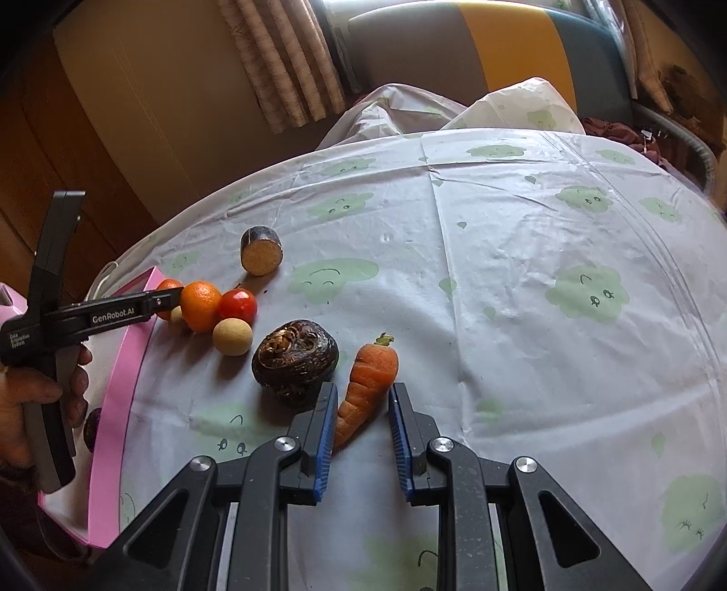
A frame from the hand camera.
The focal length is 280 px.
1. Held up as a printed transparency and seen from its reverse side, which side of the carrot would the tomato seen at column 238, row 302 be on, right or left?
Right
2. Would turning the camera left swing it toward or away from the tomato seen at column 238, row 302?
Toward
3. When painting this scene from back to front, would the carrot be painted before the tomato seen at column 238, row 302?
No
